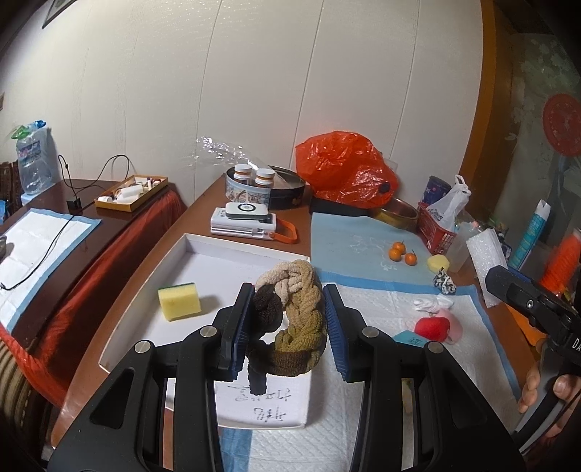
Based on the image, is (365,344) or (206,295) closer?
(365,344)

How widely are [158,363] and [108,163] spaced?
1208 mm

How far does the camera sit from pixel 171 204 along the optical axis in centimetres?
82.4

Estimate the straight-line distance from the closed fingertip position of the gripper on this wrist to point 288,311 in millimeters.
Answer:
28

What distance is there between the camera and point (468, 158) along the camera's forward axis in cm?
72.3

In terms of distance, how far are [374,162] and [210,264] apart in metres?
0.520

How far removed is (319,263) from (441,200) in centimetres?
53.2

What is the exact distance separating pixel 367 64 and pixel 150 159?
982mm

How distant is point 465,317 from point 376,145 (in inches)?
27.13

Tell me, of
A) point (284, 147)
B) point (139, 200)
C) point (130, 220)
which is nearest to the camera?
point (130, 220)

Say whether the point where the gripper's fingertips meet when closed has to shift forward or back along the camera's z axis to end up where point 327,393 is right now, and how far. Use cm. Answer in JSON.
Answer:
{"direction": "forward", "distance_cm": 10.7}

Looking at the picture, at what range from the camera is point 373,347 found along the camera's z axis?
0.068m

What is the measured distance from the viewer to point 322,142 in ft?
2.137

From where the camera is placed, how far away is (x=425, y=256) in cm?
58.2

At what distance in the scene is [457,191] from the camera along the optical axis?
1.895 ft

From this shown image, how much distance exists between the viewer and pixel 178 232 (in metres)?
0.468

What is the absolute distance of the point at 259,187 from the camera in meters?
0.607

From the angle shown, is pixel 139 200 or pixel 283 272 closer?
pixel 283 272

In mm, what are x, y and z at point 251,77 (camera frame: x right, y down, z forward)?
(-134, -584, 659)

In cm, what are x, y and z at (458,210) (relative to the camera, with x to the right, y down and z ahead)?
(55.8, -8.9, 57.3)

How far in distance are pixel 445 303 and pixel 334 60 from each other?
833mm

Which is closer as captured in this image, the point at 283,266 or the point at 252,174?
the point at 283,266

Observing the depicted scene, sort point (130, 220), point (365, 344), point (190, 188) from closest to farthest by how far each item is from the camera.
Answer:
1. point (365, 344)
2. point (130, 220)
3. point (190, 188)

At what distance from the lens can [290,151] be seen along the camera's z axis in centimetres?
81.2

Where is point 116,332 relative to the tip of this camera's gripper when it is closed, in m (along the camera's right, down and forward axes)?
(-0.221, 0.087, 0.075)

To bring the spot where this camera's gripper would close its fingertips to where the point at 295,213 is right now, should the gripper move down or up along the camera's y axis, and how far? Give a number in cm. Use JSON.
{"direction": "up", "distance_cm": 10.6}

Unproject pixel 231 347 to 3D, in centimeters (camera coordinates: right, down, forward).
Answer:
(-2.0, 3.9, 7.1)
